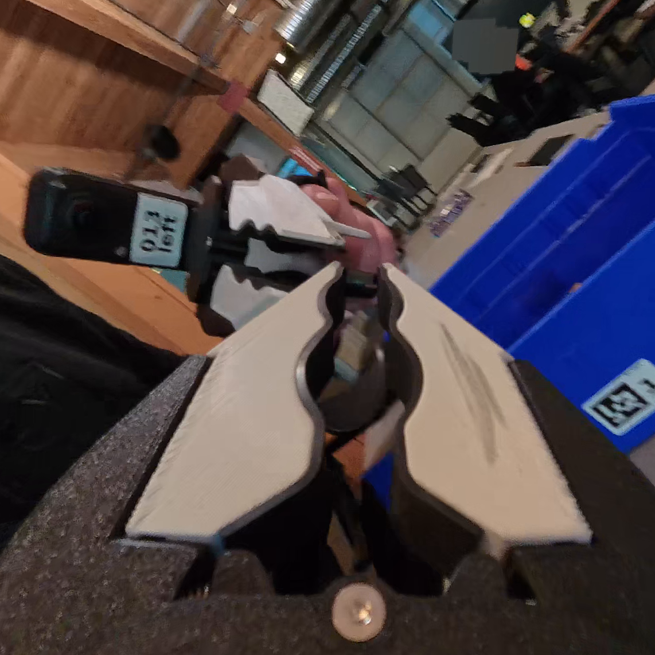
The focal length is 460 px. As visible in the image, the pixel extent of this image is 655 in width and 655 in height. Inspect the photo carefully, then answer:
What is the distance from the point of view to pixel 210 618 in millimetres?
53

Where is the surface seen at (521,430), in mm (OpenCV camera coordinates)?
(34, 18, 77)

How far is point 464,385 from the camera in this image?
0.286 ft

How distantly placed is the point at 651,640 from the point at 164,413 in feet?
0.25

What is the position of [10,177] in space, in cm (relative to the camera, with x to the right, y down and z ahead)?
(-49.6, -24.0, 77.2)

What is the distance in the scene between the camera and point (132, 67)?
13.474 ft

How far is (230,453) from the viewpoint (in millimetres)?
77

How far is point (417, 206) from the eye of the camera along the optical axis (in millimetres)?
4541

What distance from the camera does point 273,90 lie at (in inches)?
107.24

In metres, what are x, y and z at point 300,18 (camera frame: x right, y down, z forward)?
(-0.219, -2.846, 4.213)

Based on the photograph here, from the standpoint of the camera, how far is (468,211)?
1777 millimetres

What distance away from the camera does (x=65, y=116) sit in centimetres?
389.6

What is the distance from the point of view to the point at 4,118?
340.9cm

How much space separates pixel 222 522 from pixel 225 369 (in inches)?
1.33
